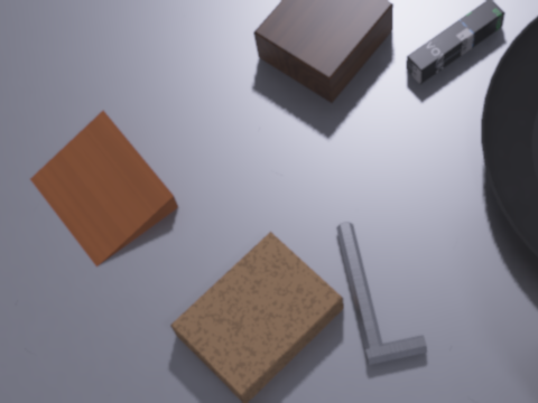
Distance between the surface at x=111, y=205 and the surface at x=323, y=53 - 15.2 centimetres
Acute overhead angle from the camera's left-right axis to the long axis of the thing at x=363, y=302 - 79 deg
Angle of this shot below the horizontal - 65 deg
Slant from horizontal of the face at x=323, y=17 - 0 deg
